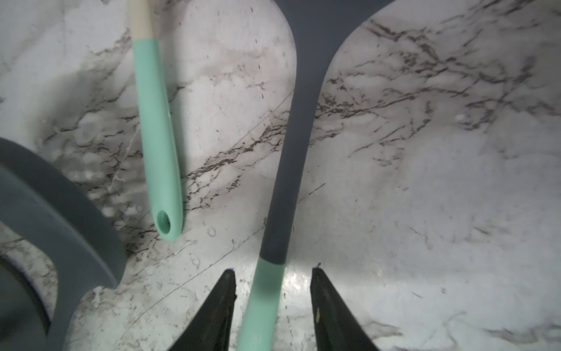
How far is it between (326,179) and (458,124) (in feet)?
0.230

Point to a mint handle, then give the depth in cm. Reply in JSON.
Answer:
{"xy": [264, 298], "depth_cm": 11.7}

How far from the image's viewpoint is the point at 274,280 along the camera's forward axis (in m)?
0.115

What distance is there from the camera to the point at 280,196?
11.1cm

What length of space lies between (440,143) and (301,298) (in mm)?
111

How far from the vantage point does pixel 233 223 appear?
124 mm

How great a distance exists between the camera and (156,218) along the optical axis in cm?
12.1

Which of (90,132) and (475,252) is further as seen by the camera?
(90,132)

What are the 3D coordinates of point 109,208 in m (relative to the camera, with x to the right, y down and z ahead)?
(-0.116, 0.025, 0.139)

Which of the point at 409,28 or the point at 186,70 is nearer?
the point at 409,28

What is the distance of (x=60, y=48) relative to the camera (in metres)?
0.138

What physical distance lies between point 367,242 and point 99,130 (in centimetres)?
18.7

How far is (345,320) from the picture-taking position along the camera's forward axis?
64 millimetres

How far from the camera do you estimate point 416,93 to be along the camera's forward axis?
10.1 cm

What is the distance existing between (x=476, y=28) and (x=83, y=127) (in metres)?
0.241

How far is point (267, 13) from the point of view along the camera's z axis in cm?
11.2

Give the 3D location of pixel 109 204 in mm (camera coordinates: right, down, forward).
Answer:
(-116, 23, 138)
